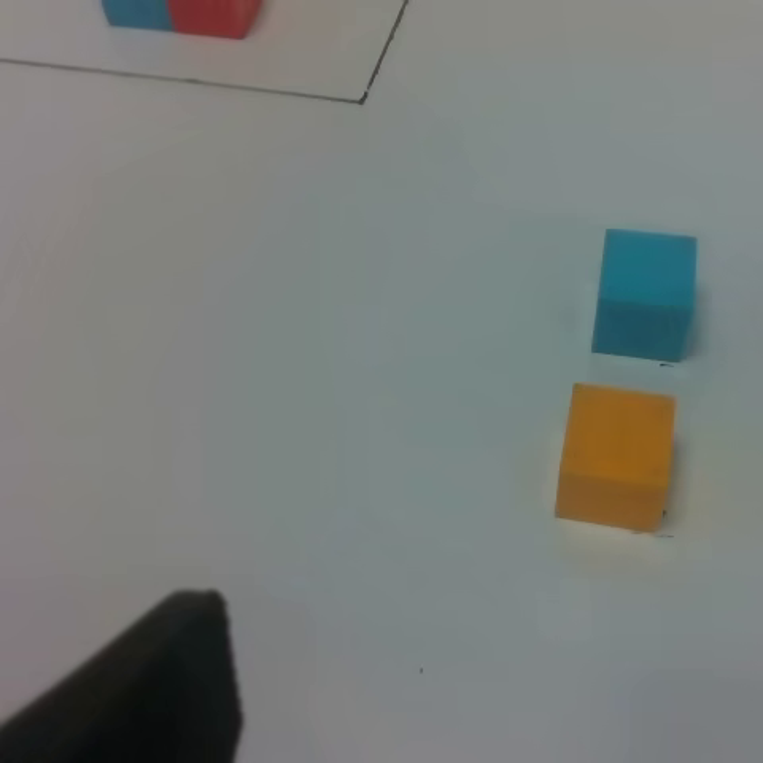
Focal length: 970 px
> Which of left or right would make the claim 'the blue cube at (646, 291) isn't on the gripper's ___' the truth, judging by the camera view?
Left
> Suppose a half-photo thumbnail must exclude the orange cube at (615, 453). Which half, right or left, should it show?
Left
